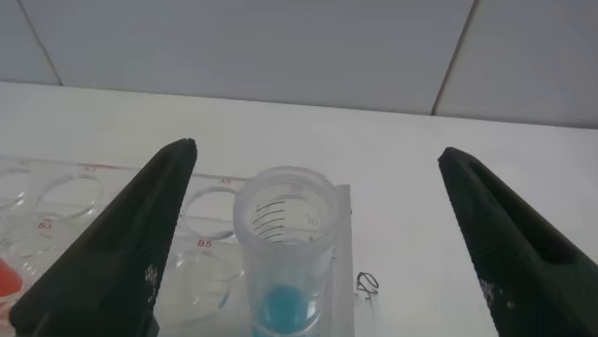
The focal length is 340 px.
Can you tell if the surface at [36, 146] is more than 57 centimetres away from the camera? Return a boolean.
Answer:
false
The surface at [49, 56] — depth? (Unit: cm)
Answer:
It's 33.3 centimetres away.
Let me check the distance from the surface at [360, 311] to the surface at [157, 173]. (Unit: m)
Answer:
0.149 metres
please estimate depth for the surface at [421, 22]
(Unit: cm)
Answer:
Its depth is about 28.2 centimetres.
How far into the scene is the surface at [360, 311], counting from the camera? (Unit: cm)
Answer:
19.5 centimetres, roughly.
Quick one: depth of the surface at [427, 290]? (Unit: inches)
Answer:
About 8.1 inches.
